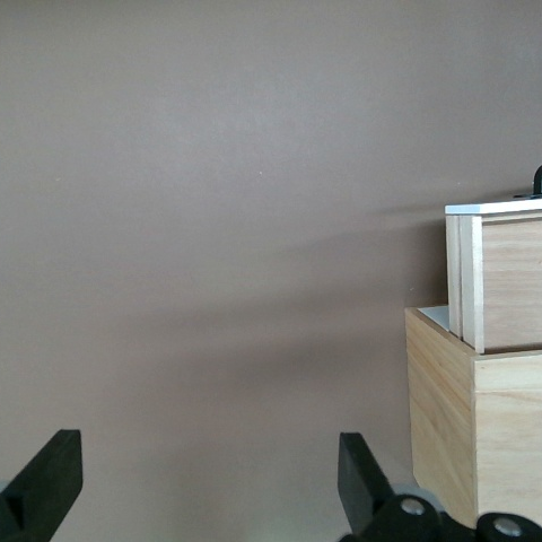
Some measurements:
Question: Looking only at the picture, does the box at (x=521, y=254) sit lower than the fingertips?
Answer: No.

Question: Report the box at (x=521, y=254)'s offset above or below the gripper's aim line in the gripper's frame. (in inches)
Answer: The TCP, moving up or down in gripper coordinates to center on the box at (x=521, y=254), needs to go 2.3 inches up.

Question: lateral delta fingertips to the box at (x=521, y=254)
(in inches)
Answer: Measured sideways from the fingers, the position of the box at (x=521, y=254) is 11.8 inches right.

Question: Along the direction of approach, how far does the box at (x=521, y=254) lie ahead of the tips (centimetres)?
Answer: The along-axis distance from the fingertips to the box at (x=521, y=254) works out to 28.8 centimetres.

